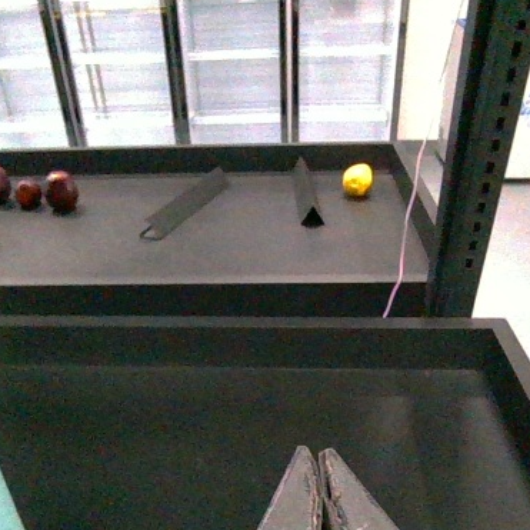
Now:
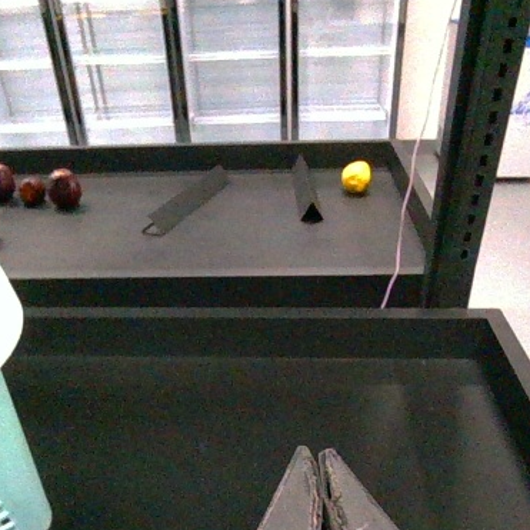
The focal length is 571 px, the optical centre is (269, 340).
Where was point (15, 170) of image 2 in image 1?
[10, 172]
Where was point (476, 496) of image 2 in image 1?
[482, 515]
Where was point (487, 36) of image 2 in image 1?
[496, 39]
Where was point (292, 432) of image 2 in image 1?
[292, 443]
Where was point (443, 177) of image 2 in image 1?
[448, 183]
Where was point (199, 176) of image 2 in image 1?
[198, 178]
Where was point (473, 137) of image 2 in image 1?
[480, 143]
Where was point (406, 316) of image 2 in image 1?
[409, 326]
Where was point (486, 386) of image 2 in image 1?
[491, 396]
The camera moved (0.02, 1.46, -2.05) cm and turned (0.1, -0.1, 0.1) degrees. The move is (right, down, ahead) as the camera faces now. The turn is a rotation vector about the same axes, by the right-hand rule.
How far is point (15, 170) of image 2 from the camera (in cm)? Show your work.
In image 1: (10, 172)
Lens distortion: small
Corrected for the turn = (10, 172) rotated by (-0.1, 0.1, -0.1) degrees = (11, 174)
Shift in x = 11 − 15 = -4 px, too small to triangulate
Depth ≈ 152.4 cm
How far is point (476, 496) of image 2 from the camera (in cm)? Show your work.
In image 1: (482, 515)
Lens distortion: small
Corrected for the turn = (482, 515) rotated by (-0.1, 0.1, -0.1) degrees = (484, 516)
Shift in y = 516 − 496 = 20 px
Pixels from centre = 516 − 340 = 176 px
Depth = (focal length × move down − pixels from centre × move ahead) / shift = (571 × 1.46 − 176 × (-2.05)) / 20 = (833.66 − (-360.8)) / 20 = 1194.46 / 20 = 59.7 cm
